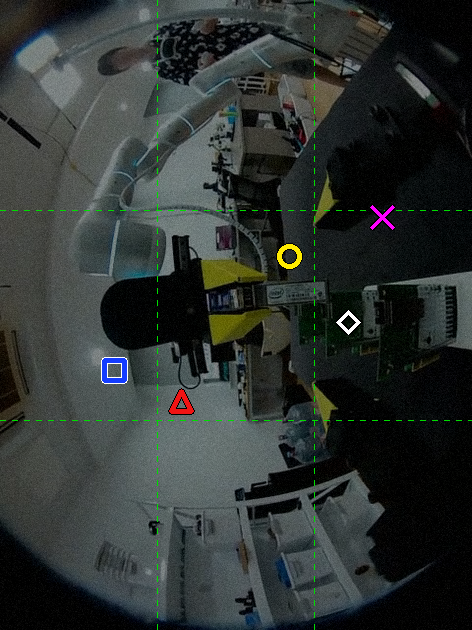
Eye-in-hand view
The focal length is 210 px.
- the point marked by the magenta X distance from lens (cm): 24.3
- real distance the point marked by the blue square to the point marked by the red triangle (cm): 120.8
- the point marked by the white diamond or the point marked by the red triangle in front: point marked by the white diamond
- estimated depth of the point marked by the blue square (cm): 240.7
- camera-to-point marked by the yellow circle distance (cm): 68.1
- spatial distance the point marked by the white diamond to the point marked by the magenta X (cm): 19.7
